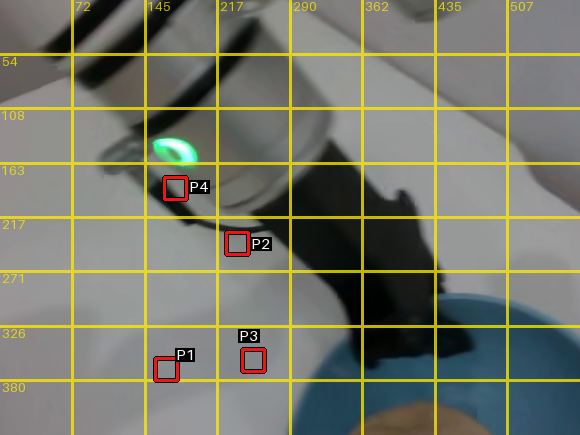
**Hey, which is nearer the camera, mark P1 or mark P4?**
mark P1

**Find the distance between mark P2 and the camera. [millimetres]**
roughly 476 millimetres

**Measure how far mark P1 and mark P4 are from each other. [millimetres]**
roughly 182 millimetres

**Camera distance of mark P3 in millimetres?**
roughly 401 millimetres

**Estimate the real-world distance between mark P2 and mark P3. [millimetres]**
roughly 109 millimetres

